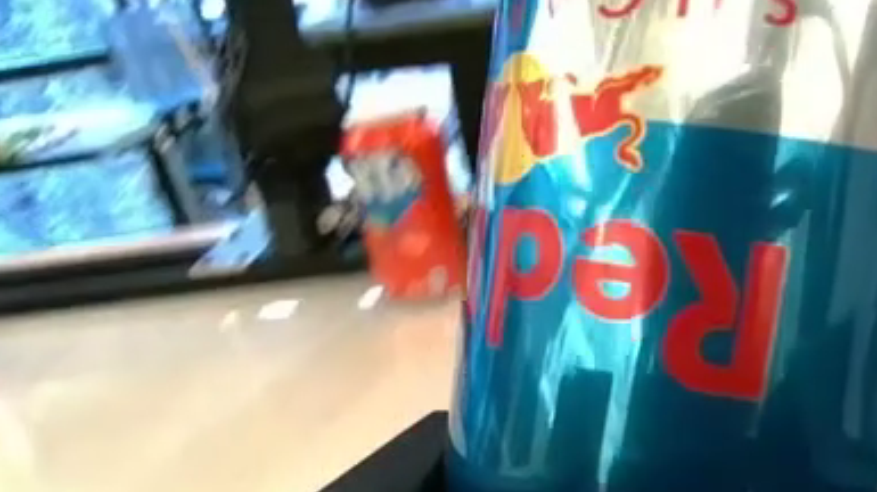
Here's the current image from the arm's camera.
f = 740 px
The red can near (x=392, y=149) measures 2 in across.
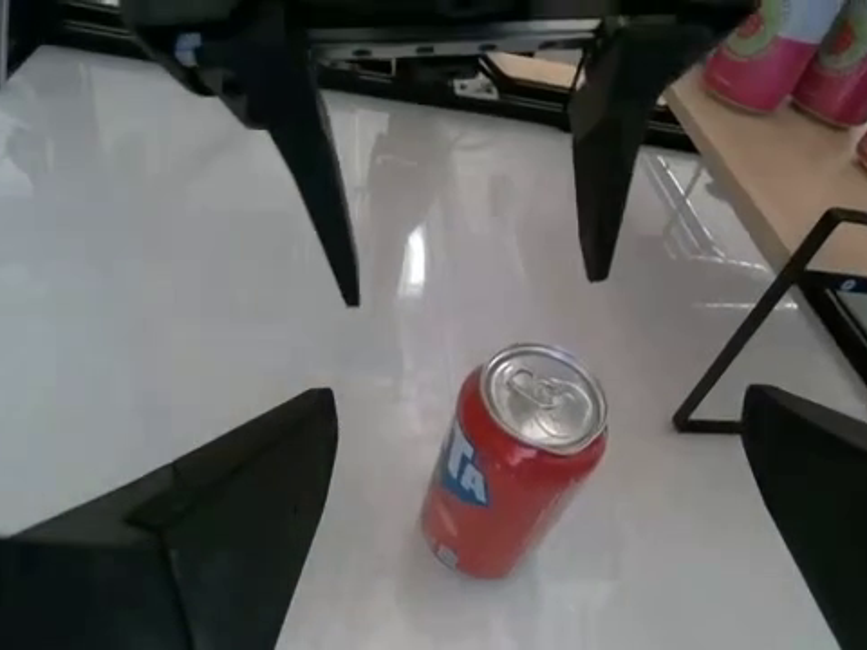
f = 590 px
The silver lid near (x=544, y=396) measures 2 in across.
